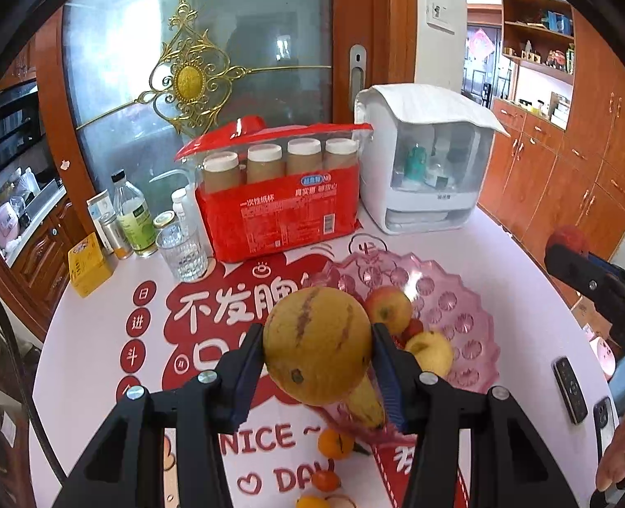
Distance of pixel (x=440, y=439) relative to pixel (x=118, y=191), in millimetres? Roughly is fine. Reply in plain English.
The estimated distance from pixel (x=440, y=439) to pixel (x=118, y=191) is 571 mm.

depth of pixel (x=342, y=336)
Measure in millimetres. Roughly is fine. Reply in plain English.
Measured from the camera, pixel (x=342, y=336) is 92 mm away.

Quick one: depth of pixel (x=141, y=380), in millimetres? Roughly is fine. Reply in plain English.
The estimated depth of pixel (x=141, y=380) from the camera is 280 mm.

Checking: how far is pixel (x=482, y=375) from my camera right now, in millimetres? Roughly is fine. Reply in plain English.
Along the camera's viewing axis, pixel (x=482, y=375) is 227 mm out.

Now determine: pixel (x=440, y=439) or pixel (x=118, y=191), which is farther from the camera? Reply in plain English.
Of pixel (x=440, y=439) and pixel (x=118, y=191), the one farther from the camera is pixel (x=118, y=191).

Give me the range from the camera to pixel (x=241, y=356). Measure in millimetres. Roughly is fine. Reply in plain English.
From the viewpoint of this photo, pixel (x=241, y=356) is 87 mm away.

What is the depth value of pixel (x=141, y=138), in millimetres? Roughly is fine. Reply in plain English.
The z-distance from the camera to pixel (x=141, y=138) is 428 mm.

